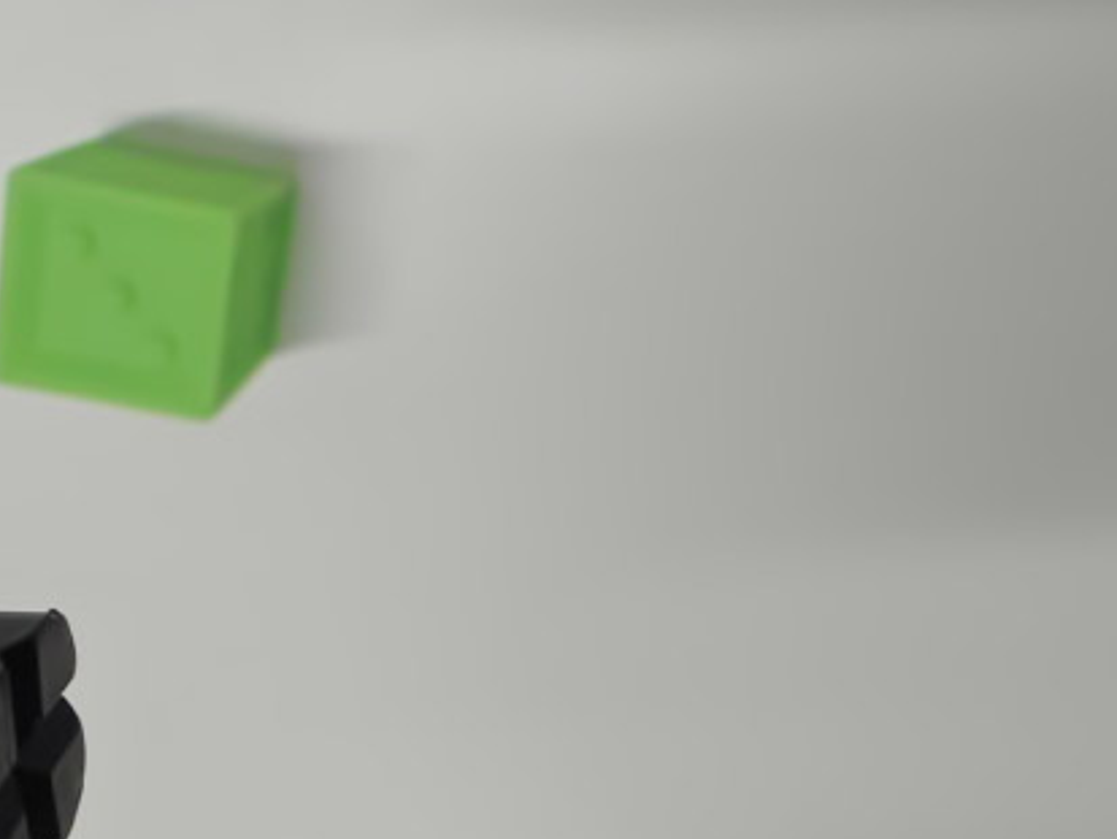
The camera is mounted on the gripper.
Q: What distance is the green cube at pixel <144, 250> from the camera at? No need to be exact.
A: About 33 cm.
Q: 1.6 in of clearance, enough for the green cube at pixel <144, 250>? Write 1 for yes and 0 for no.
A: 0
